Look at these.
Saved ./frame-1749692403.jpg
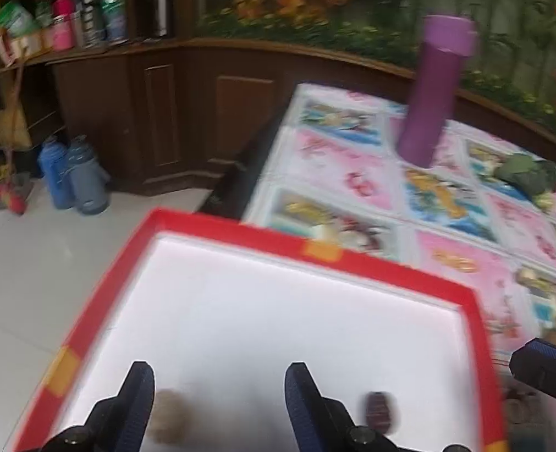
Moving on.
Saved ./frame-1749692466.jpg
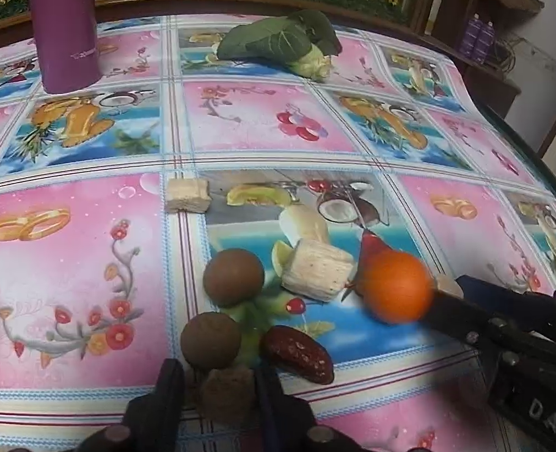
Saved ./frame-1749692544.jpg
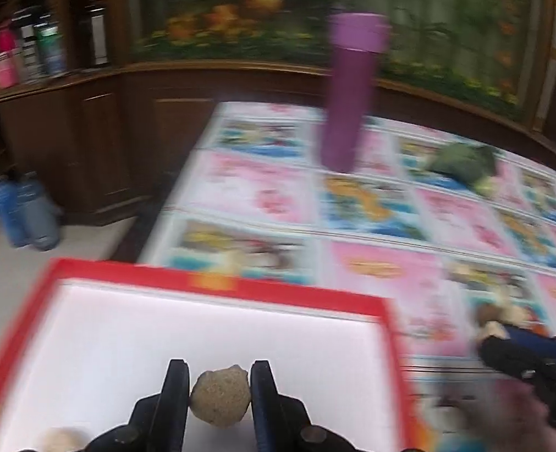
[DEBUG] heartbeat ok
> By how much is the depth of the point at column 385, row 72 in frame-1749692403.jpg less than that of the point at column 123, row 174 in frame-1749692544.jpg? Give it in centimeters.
29.5 cm
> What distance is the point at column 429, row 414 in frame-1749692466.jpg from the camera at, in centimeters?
approximately 12.6 cm
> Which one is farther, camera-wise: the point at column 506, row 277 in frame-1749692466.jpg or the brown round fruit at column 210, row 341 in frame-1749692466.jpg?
the point at column 506, row 277 in frame-1749692466.jpg
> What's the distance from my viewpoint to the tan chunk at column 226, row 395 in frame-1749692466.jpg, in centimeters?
approximately 10.6 cm
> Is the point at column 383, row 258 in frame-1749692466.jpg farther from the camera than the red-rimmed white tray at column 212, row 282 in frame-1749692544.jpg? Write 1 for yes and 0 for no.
0
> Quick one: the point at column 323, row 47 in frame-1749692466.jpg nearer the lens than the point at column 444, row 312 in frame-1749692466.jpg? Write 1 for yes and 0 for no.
0
